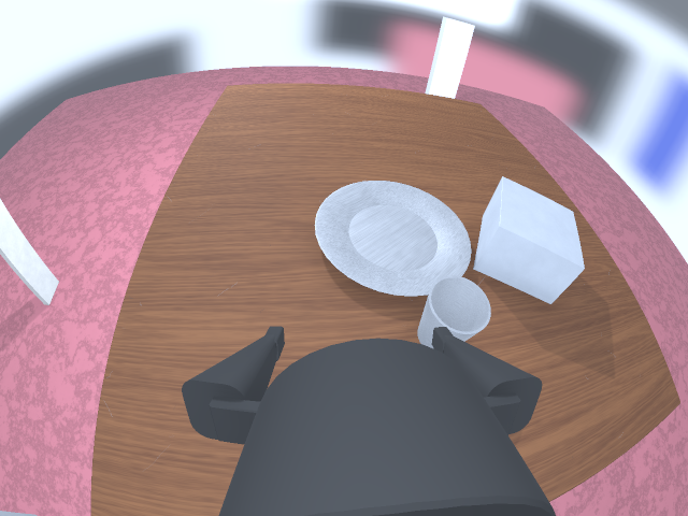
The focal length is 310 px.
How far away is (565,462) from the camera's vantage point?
0.26m

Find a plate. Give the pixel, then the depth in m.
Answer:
(391, 237), 0.476 m

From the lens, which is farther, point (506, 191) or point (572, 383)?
point (506, 191)

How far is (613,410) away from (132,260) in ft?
6.52

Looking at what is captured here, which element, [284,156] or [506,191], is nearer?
[506,191]

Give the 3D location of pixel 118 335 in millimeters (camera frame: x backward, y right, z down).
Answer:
(-318, -294, 102)

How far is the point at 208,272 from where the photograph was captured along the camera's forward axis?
40.1 centimetres

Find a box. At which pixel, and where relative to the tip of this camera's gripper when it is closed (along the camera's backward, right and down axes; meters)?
[529,242], offset (-0.211, 0.249, -0.065)

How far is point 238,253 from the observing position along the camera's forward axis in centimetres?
42.9

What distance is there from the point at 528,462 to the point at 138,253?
1882 mm

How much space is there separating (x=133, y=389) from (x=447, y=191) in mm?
617

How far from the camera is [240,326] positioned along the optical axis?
14.00 inches

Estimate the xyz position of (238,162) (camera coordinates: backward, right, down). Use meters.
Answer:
(-0.578, -0.214, -0.192)

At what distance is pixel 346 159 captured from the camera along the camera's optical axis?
2.024 feet

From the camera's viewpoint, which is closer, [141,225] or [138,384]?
[138,384]

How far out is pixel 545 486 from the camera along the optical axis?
9.52 inches

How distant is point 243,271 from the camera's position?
0.41m

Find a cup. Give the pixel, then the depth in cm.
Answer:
(454, 309), 36.8 cm

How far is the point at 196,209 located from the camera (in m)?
0.48

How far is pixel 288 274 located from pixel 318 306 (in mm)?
65
